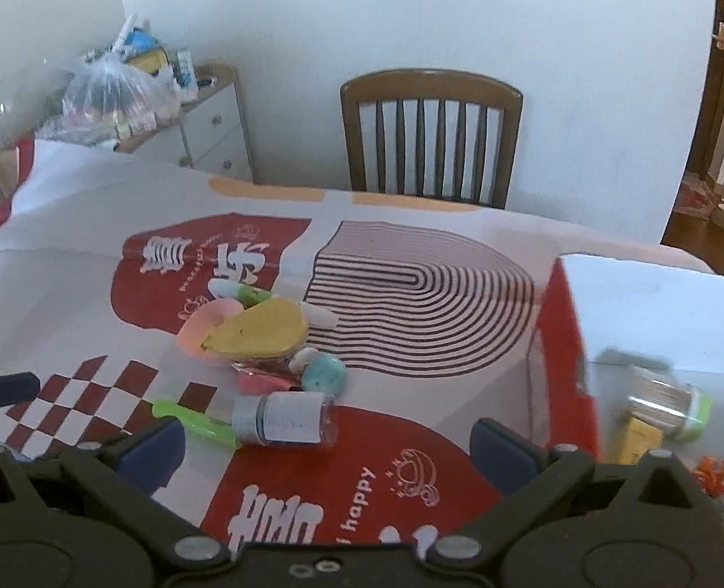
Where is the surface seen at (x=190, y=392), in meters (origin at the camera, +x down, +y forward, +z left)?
(0.082, 0.345, 0.144)

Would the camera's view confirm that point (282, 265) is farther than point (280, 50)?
No

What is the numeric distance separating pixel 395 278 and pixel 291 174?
97.4 cm

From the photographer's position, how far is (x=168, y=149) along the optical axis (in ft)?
2.84

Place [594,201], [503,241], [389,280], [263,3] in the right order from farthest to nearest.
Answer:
1. [594,201]
2. [263,3]
3. [503,241]
4. [389,280]

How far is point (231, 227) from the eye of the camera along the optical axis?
51.8 centimetres

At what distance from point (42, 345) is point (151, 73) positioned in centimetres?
80.4

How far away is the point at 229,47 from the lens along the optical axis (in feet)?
3.45

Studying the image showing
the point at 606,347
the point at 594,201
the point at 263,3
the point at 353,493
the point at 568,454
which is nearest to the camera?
the point at 568,454

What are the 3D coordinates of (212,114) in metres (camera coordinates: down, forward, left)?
(-0.466, 1.018, 0.373)

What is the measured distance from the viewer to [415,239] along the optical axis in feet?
1.60

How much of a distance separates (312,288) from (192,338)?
12.7 cm

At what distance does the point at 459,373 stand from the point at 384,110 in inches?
35.45

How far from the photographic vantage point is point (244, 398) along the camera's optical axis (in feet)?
0.97

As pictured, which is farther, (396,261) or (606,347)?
(396,261)

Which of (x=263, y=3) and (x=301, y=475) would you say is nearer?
(x=301, y=475)

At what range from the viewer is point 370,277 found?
16.81 inches

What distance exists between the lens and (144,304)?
0.42 meters

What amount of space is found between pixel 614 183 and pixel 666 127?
23.9cm

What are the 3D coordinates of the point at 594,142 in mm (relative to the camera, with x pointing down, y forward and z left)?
(-412, 1018, -627)

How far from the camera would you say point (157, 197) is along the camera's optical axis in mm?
602

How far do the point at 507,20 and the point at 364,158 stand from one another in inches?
20.89

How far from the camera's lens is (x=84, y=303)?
0.43 meters
